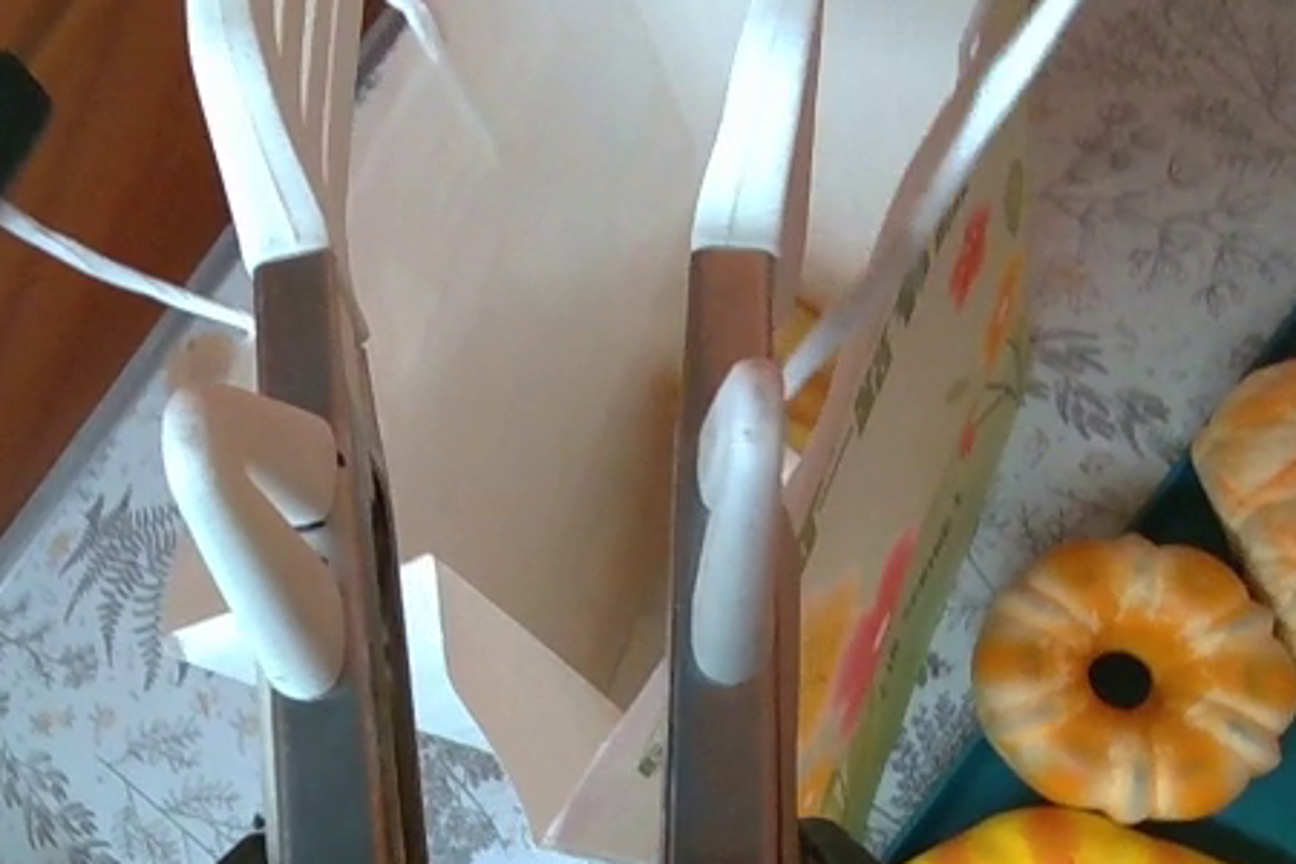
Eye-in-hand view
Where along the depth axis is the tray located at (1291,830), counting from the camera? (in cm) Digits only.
33.6
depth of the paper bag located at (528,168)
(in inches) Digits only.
11.1
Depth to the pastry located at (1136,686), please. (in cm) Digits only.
33.8
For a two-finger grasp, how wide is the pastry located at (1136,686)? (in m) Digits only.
0.084
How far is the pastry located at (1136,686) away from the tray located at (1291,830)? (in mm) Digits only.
64
